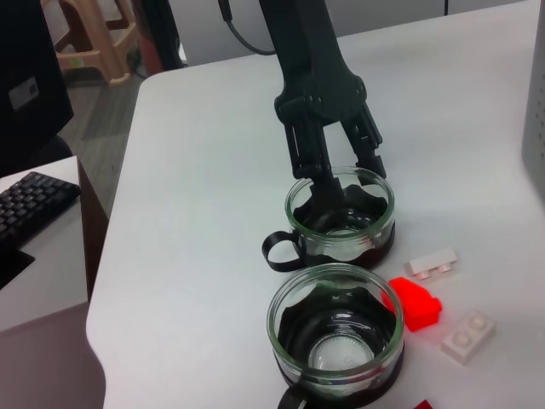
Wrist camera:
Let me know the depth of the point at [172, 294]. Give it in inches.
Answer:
15.1in
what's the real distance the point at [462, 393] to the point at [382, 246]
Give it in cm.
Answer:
10.5cm
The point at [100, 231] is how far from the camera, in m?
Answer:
0.901m
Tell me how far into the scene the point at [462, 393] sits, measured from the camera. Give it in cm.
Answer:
29.0cm
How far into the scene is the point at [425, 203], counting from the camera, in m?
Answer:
0.406m
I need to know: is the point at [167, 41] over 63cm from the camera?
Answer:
Yes
